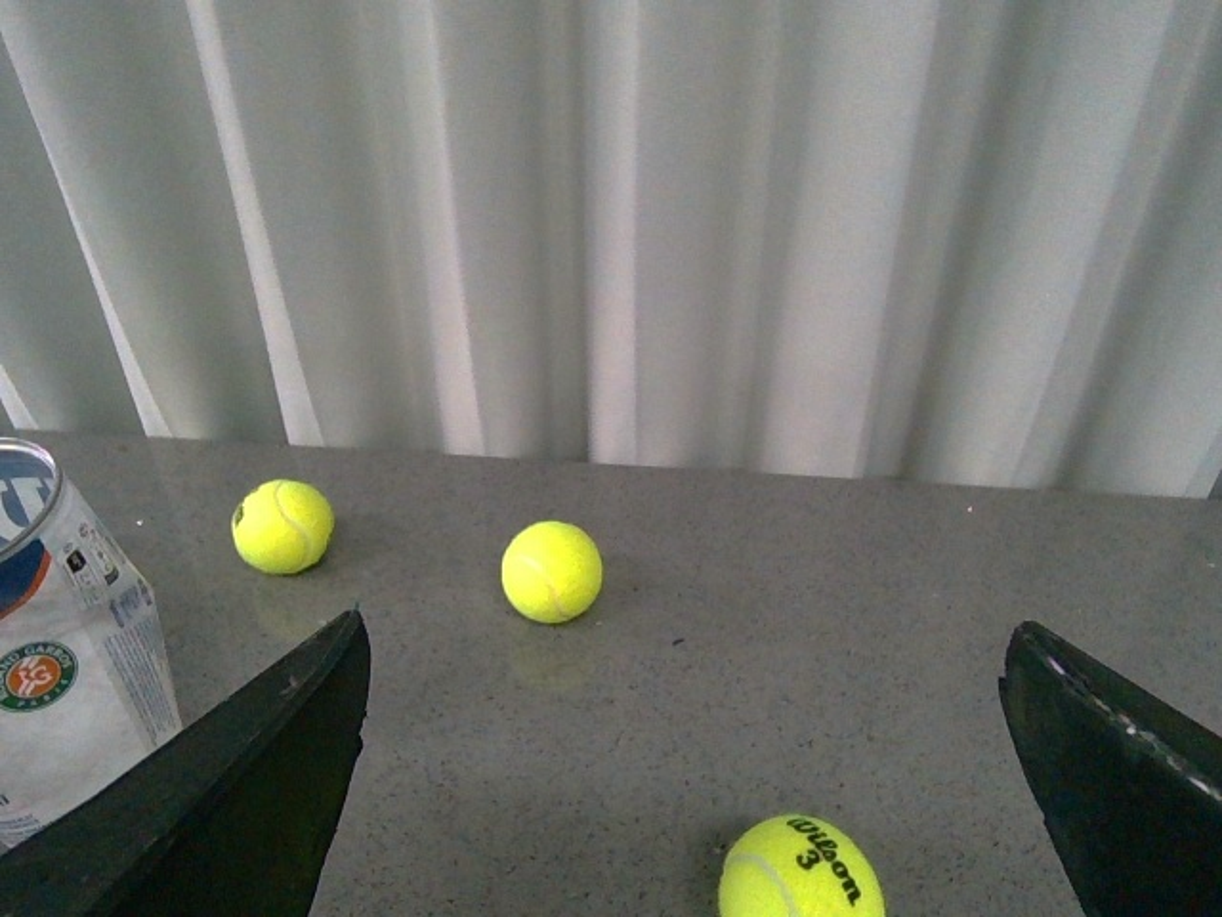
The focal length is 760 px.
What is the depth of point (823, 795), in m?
0.405
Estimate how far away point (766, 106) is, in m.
0.569
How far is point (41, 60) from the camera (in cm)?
56.6
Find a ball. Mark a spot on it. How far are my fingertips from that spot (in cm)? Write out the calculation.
Where the fingertips would meet: pixel (671, 638), depth ≈ 10.0 cm
Ball: pixel (795, 868), depth ≈ 30.4 cm
Forward = object depth - fingertip depth = 30.4 - 10.0 = 20.4 cm
Right of the fingertips ≈ 6.6 cm
Down from the fingertips ≈ 13.9 cm
Distance = √(forward² + right² + down²) = √(20.4² + 6.6² + 13.9²) = 25.6 cm
